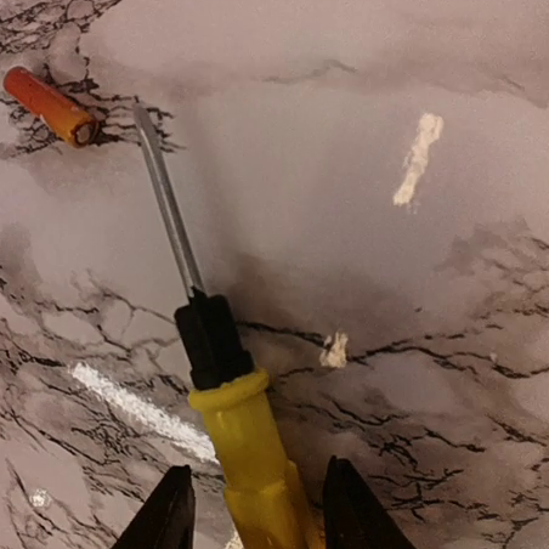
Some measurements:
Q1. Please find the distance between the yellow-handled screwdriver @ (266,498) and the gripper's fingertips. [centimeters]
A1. 1.2 centimeters

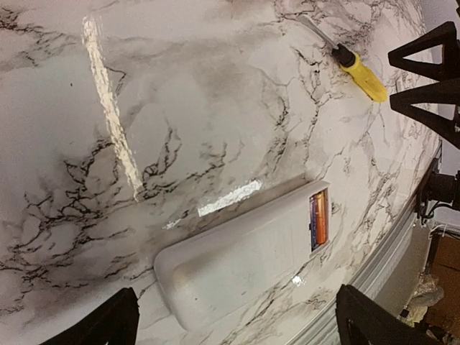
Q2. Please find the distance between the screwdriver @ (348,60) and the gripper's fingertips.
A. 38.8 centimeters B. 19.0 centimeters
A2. B.

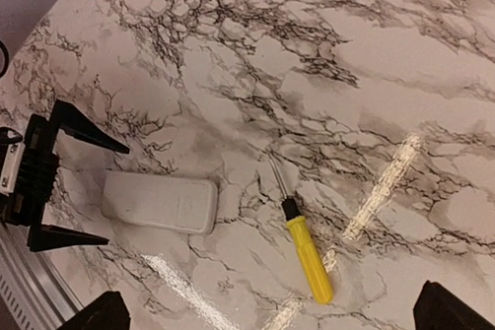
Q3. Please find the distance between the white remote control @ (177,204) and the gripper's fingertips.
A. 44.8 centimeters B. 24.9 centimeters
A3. B.

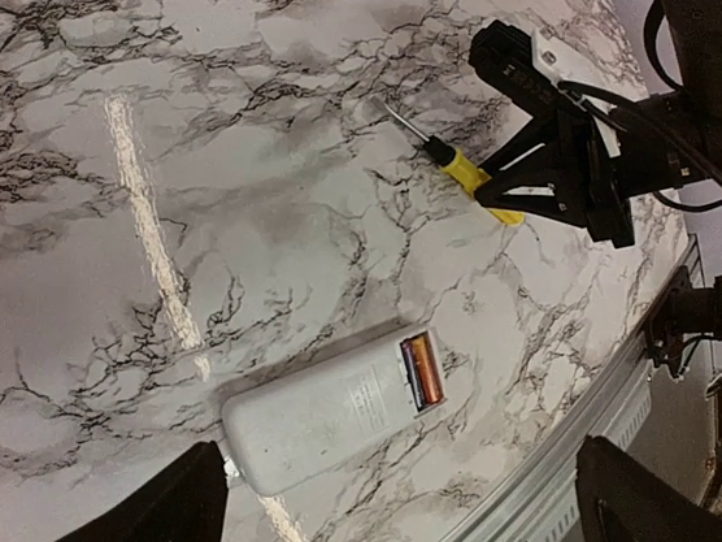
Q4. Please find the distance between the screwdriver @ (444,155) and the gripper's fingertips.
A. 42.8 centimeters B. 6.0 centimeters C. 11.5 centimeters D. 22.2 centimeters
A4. D.

